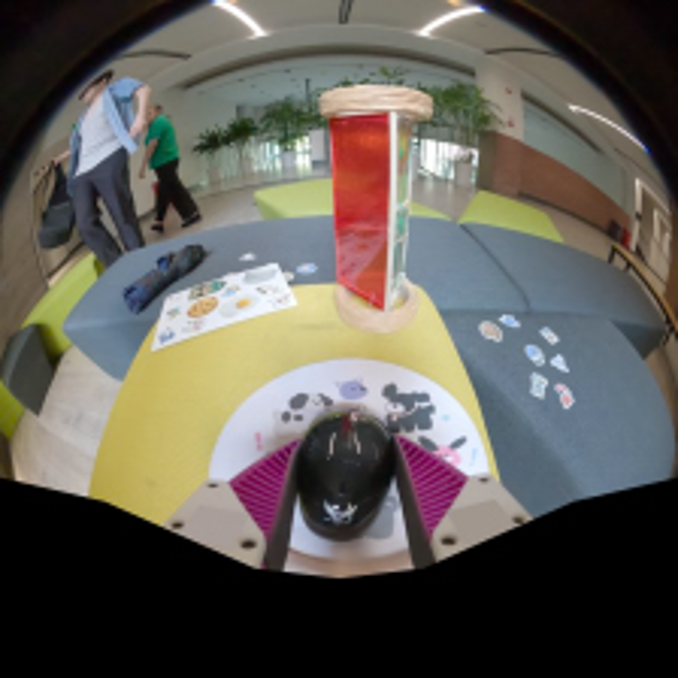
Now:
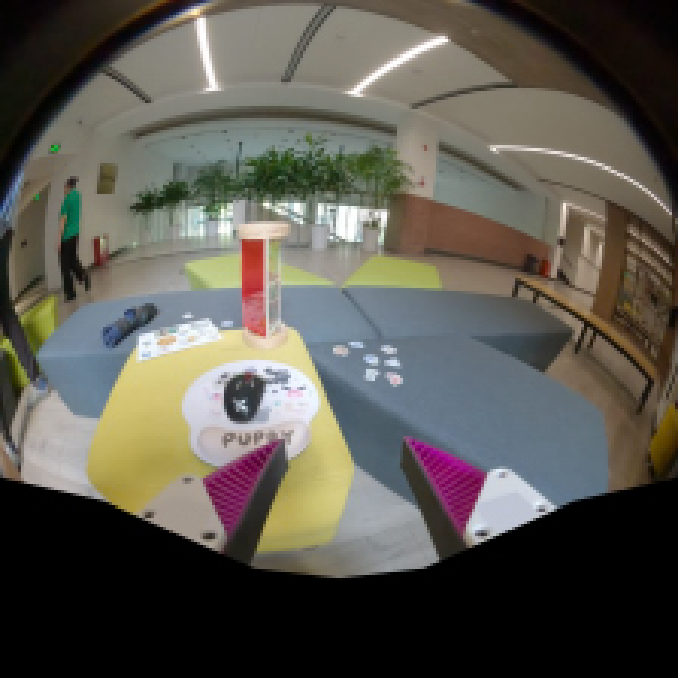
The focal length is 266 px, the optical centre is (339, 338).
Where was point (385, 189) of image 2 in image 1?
[475, 124]
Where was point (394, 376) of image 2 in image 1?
[565, 391]
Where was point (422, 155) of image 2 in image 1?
[507, 98]
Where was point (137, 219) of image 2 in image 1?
[202, 159]
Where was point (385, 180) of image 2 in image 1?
[474, 115]
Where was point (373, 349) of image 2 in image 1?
[531, 334]
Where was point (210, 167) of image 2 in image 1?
[278, 103]
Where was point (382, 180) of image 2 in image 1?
[471, 115]
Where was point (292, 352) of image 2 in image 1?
[428, 342]
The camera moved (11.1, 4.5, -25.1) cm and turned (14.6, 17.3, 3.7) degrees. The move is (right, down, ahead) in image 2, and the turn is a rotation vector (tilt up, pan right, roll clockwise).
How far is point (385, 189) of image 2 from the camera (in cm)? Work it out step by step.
In image 1: (475, 124)
Lens distortion: too large to triangulate
Depth by eye ≈ 388.9 cm
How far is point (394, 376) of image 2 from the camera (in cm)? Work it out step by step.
In image 1: (565, 391)
Lens distortion: too large to triangulate
Depth by eye ≈ 56.9 cm
